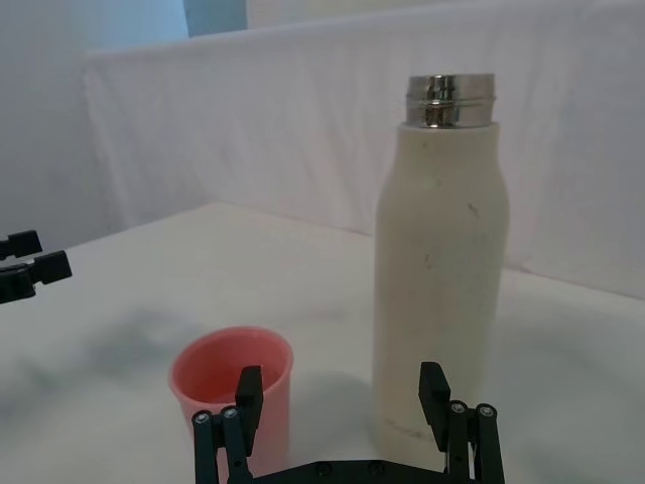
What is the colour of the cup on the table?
Pink
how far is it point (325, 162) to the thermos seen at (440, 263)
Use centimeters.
45.5
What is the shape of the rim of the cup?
Round
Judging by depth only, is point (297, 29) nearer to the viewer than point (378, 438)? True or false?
False
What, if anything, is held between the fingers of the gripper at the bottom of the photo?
Nothing
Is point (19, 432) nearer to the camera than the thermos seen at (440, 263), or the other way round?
thermos seen at (440, 263)
